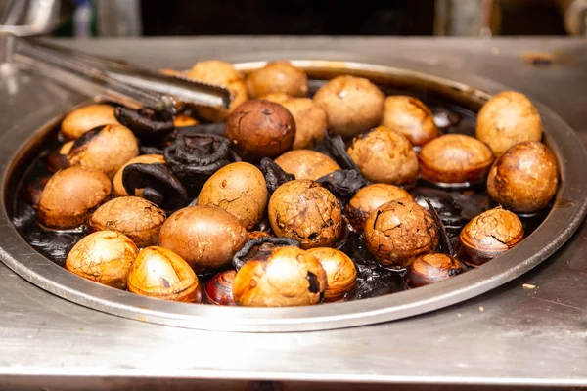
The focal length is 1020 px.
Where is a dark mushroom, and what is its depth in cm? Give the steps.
Location: (197, 157)
Edges: (176, 176), (221, 136)
Apparent span = √((221 − 176)² + (176 − 136)²) = 60 px
Physical span ≈ 3.9 cm
Distance from the camera = focal length × physical span / apparent span = 1020 × 3.9 / 60 = 66.3 cm
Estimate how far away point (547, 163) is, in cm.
65.6
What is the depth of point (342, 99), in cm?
72.4
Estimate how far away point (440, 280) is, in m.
0.578
